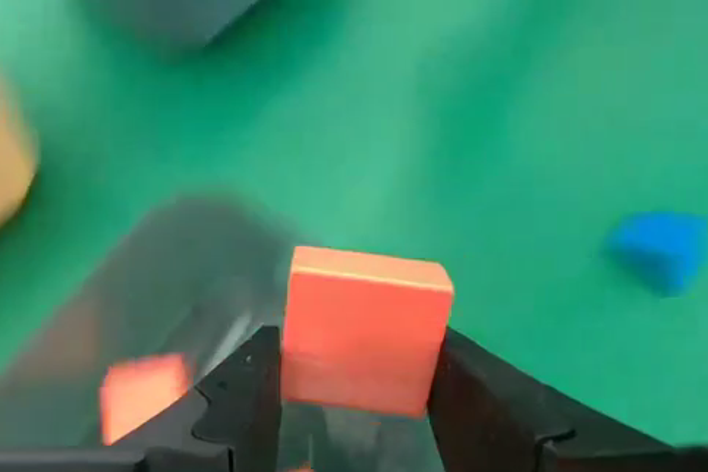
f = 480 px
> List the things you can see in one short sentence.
I can see black gripper fingers holding a reddish-orange block, another reddish-orange block, a blue object, a blurry yellowish-orange object, a dark object and a greyish see-through-looking item, all over a green surface.
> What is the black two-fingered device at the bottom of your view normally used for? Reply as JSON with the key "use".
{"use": "gripping and holding objects"}
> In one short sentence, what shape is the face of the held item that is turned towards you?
The face turned towards you is roughly square.
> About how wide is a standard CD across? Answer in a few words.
About 12 centimetres.
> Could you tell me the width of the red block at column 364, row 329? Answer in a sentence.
Width-wise, the red block at column 364, row 329 comes in at 0.030 meters.
